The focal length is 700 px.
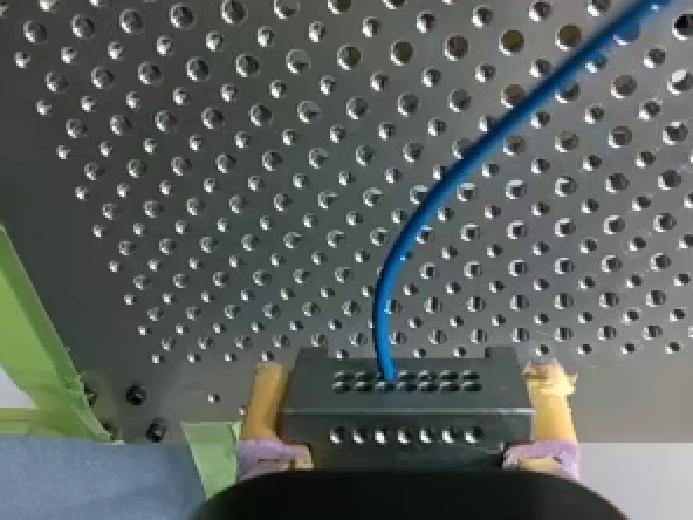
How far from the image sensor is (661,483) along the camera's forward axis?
0.376 metres

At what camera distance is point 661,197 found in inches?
10.97

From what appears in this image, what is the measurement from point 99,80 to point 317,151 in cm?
9.0

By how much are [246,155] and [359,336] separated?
0.350 feet

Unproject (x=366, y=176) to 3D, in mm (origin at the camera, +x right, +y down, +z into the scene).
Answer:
(8, -35, 296)

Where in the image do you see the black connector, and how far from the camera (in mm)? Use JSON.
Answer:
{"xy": [406, 422], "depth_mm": 103}

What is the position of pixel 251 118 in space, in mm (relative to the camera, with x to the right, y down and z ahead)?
(-38, -57, 290)

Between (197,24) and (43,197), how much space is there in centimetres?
11.6

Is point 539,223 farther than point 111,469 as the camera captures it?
No

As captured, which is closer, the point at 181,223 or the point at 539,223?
the point at 539,223

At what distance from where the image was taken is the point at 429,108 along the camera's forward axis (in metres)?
0.274

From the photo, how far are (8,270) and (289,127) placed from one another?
6.59 inches

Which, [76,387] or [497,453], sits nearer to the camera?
[497,453]

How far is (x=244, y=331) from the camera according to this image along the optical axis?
0.356 metres

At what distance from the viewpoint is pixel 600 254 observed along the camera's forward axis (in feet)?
0.980

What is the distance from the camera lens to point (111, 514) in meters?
0.459

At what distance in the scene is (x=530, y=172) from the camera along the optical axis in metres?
0.283

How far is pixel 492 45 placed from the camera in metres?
0.256
